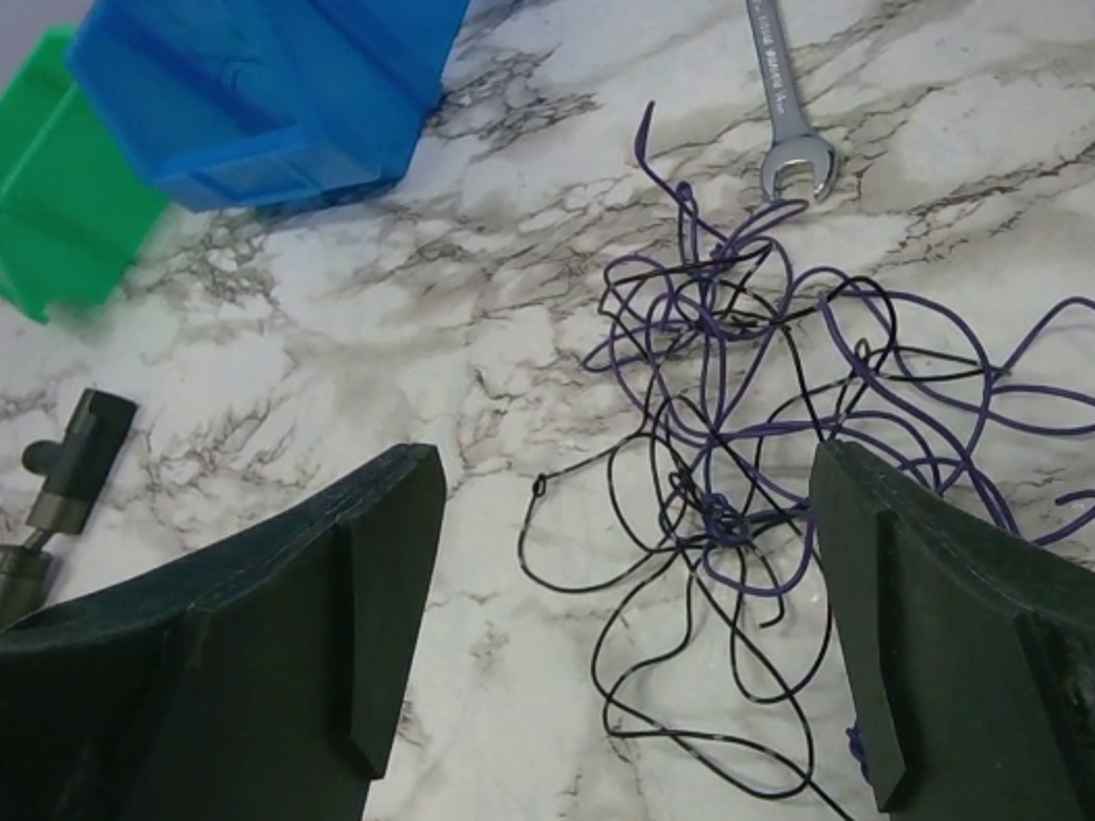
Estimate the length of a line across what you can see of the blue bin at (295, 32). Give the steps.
Real size ≈ 18.5 cm
Endpoints: (79, 32), (457, 32)
Size in pixels = 457 - 79 = 378 px
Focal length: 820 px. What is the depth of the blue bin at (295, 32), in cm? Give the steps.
Depth = focal length * real size / size in pixels = 820 * 18.5 / 378 = 40.1 cm
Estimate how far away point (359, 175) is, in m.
0.39
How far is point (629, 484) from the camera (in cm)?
28.0
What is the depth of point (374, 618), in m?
0.11
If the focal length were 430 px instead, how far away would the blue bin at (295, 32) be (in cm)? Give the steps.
Depth = focal length * real size / size in pixels = 430 * 18.5 / 378 = 21.0 cm
